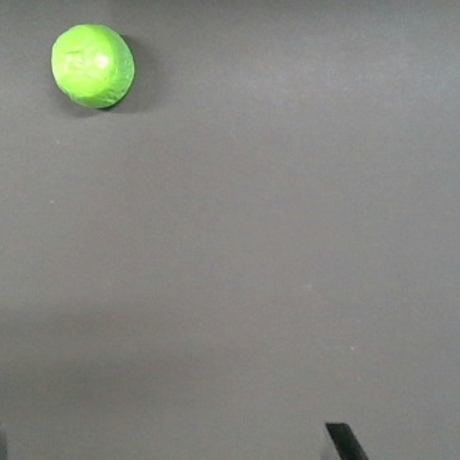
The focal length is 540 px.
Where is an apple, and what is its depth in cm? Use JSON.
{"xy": [91, 65], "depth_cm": 47.6}
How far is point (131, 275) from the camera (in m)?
0.588
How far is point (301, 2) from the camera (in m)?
0.527
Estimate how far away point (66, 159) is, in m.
0.565
